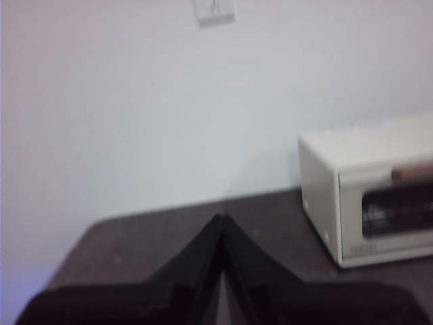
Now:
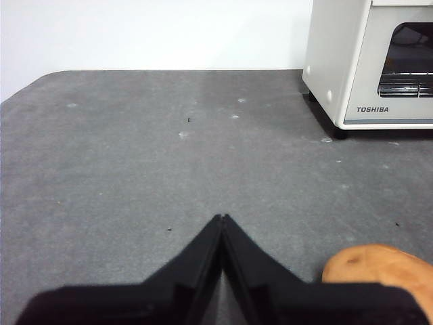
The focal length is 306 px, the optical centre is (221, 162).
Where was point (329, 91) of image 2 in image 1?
[326, 233]
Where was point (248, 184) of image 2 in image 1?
out of view
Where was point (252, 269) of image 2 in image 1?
on the gripper
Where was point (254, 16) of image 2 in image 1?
[254, 153]
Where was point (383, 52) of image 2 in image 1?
[358, 211]
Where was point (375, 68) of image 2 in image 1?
[355, 221]
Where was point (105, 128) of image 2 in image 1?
hidden
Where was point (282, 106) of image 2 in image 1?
[291, 236]
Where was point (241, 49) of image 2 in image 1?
[248, 178]
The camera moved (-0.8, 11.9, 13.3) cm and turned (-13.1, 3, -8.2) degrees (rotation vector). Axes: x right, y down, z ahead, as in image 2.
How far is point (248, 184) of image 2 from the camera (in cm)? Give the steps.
Same point in image 1: out of view, so can't triangulate
Depth ≈ 35.1 cm
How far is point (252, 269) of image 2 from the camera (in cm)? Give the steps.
Same point in image 1: it moves with the camera, so can't triangulate
Depth ≈ 8.5 cm
